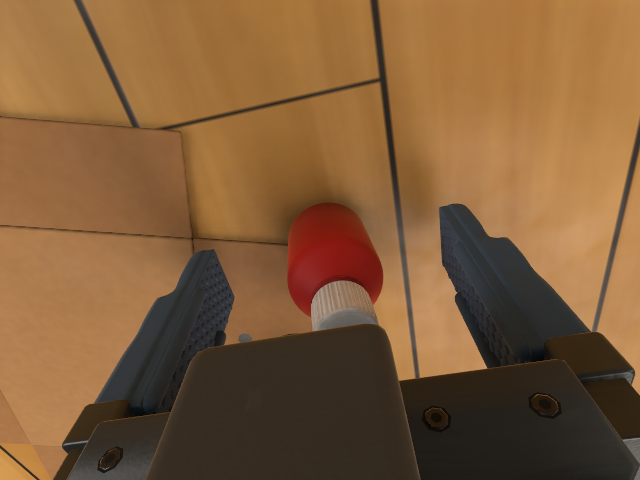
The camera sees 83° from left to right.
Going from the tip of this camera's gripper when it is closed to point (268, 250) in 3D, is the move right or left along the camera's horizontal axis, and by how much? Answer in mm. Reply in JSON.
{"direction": "left", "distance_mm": 29}

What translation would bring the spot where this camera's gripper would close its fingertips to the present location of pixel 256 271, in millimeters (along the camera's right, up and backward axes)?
(-36, -9, -23)

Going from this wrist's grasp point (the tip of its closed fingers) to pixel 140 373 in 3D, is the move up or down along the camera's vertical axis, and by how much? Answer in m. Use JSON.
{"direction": "down", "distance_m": 0.030}

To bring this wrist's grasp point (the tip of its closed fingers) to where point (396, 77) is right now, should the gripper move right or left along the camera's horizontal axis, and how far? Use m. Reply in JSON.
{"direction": "right", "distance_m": 0.025}

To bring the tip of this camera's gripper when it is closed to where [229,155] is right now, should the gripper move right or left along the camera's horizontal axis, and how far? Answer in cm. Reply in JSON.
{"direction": "left", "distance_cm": 4.2}

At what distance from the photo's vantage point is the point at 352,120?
0.15 metres

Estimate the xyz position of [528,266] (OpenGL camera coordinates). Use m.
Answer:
(0.060, -0.008, -0.105)

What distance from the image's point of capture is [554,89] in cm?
14.0

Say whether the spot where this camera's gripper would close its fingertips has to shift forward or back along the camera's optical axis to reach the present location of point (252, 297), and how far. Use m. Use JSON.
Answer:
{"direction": "forward", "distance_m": 0.031}

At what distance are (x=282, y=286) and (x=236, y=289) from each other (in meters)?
0.02

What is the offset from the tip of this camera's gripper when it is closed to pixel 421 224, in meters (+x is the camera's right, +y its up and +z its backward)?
(0.043, 0.014, -0.012)

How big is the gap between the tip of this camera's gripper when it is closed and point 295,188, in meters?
0.03

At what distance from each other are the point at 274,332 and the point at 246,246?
5.7cm

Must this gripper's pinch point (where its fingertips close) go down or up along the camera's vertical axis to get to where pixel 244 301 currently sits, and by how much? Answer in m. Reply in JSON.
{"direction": "down", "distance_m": 0.026}

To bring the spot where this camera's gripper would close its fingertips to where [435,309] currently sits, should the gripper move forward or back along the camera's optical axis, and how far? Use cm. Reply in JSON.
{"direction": "forward", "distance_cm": 3.8}

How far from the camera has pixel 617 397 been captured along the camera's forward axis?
6.9 centimetres

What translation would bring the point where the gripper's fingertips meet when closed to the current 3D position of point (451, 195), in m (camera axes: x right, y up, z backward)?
(0.055, 0.027, -0.005)

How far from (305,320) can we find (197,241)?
71 mm

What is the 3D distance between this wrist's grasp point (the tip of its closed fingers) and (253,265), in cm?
4.3

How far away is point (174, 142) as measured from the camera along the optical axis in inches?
5.83
